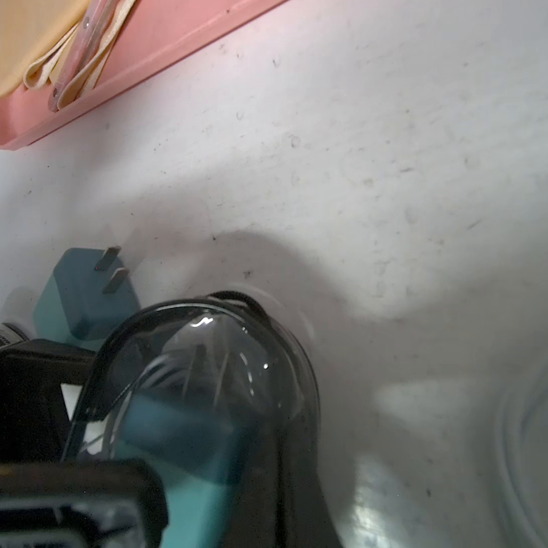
What's the z-distance of the teal plug at x=88, y=299 from the camera?
1. 0.151 m
2. 0.327 m
1.
To grab the teal plug at x=88, y=299, do I steer left or right?
1. right
2. left
2.
